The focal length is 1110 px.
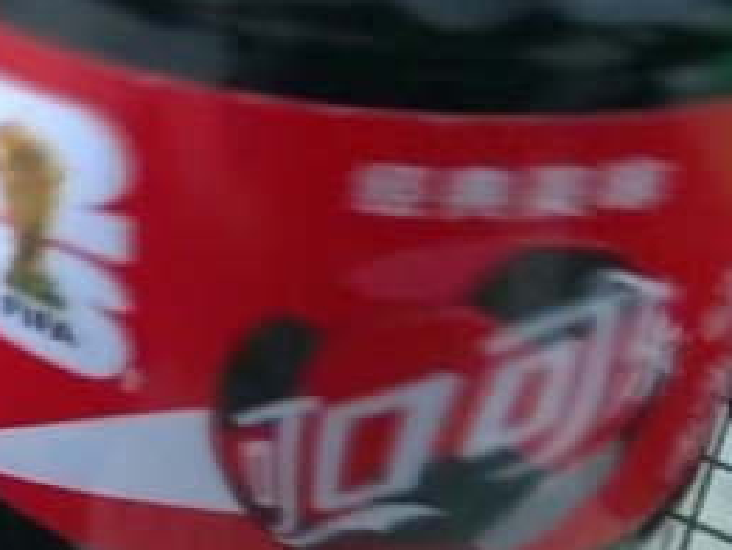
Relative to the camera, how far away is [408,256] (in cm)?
5.5

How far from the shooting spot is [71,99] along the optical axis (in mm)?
52

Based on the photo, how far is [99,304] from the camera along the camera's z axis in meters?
0.06

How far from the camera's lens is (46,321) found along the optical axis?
57mm

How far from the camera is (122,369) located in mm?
58

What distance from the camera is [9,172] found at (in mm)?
54

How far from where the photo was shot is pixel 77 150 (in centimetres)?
5.3

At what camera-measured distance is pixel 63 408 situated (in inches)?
2.35
